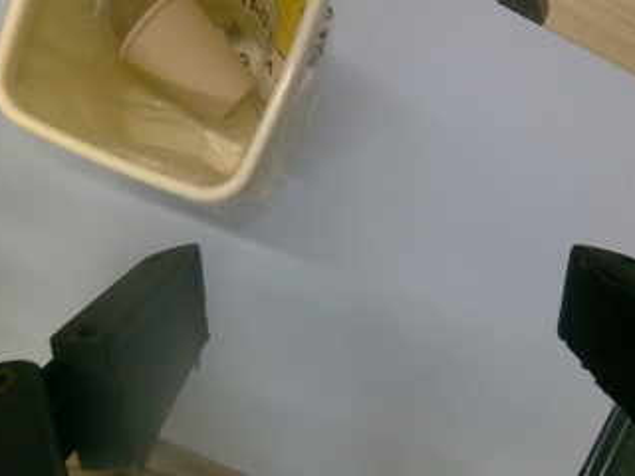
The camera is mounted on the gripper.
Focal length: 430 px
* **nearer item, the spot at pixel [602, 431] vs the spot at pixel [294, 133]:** spot at pixel [294, 133]
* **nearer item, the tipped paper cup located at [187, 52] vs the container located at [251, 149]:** container
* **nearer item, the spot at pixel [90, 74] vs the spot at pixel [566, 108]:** spot at pixel [90, 74]
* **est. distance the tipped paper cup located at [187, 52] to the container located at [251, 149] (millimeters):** 125
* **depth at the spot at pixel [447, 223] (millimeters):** 389
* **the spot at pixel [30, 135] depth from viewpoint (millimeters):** 393
